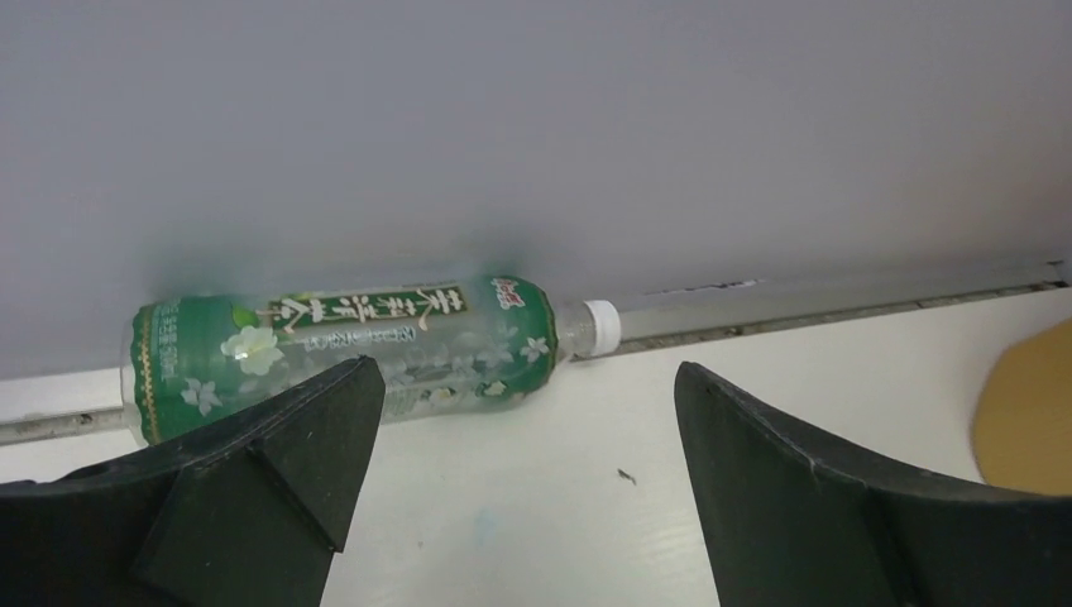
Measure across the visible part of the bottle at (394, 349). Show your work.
Real size ≈ 22.1 cm
Opposite edges: (122, 374), (620, 329)
Size in the image = sqrt((620 - 122)^2 + (374 - 329)^2) = 500 px
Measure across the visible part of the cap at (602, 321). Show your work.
Real size ≈ 3.0 cm
Opposite edges: (601, 299), (605, 354)
Size in the image = sqrt((605 - 601)^2 + (354 - 299)^2) = 55 px
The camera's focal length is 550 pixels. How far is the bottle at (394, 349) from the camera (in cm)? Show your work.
Depth = focal length * real size / size in the image = 550 * 22.1 / 500 = 24.3 cm
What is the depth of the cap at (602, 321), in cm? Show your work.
Depth = focal length * real size / size in the image = 550 * 3.0 / 55 = 30.0 cm
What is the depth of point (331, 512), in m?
0.116
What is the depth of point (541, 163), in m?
0.238
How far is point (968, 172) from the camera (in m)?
0.364
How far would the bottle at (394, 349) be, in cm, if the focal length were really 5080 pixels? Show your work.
Depth = focal length * real size / size in the image = 5080 * 22.1 / 500 = 224.5 cm
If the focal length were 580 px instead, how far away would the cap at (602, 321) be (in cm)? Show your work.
Depth = focal length * real size / size in the image = 580 * 3.0 / 55 = 31.6 cm
